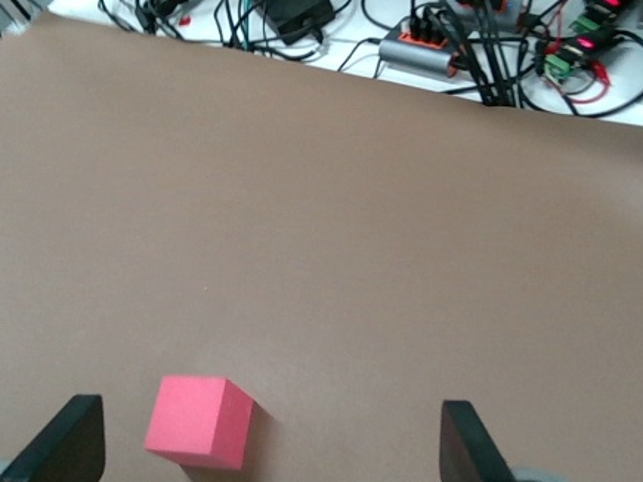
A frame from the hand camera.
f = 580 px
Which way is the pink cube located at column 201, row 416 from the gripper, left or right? left
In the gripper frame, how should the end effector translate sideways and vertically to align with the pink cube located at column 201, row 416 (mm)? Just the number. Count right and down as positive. (-73, 117)
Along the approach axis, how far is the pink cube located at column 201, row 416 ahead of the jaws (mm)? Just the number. 267
